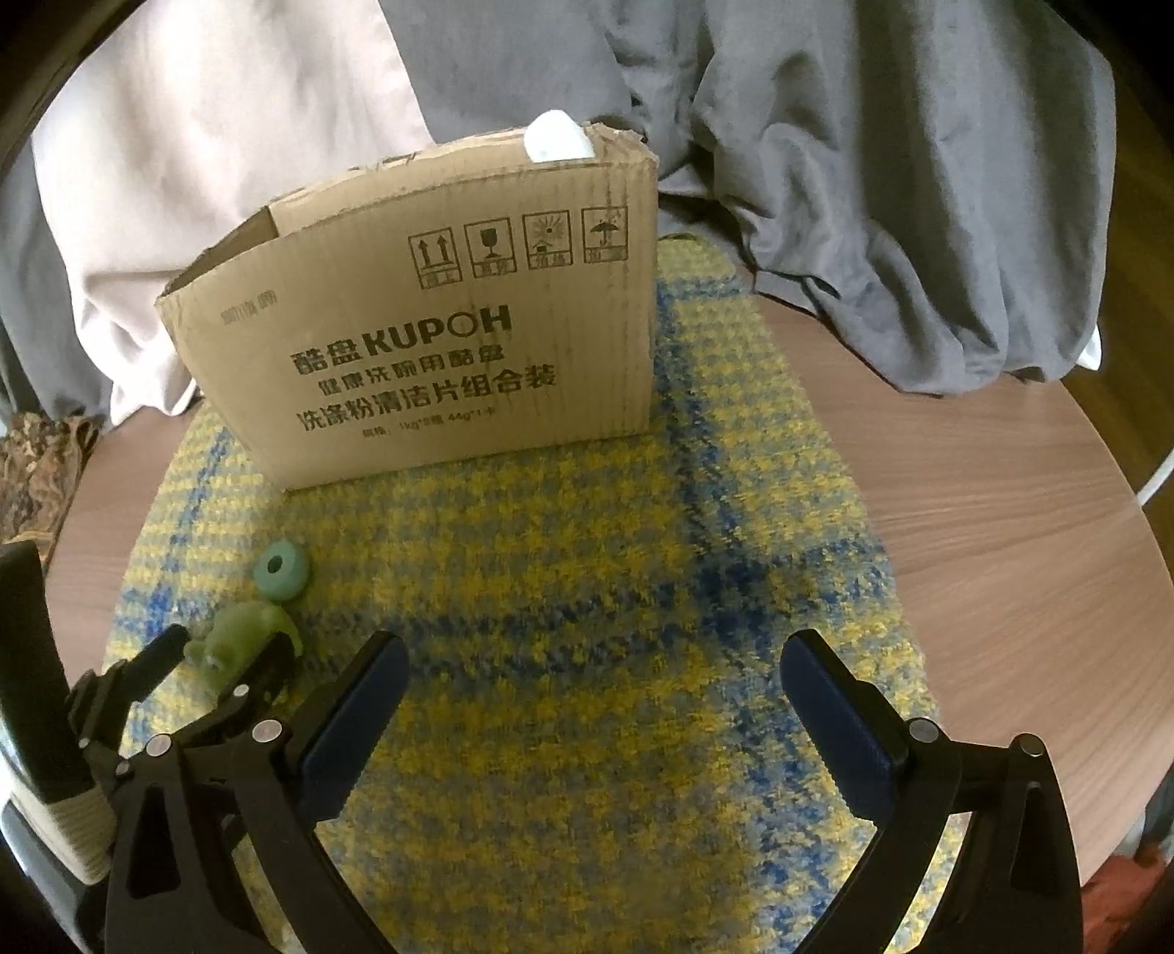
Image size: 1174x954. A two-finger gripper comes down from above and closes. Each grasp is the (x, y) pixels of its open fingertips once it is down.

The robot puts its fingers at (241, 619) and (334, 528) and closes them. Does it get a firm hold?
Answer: No

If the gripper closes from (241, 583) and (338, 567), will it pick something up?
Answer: Yes

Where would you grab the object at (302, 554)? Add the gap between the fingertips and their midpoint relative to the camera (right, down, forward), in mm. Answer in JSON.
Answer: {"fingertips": [[252, 573], [324, 579]], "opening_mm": 58, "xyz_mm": [-167, 39, 203]}

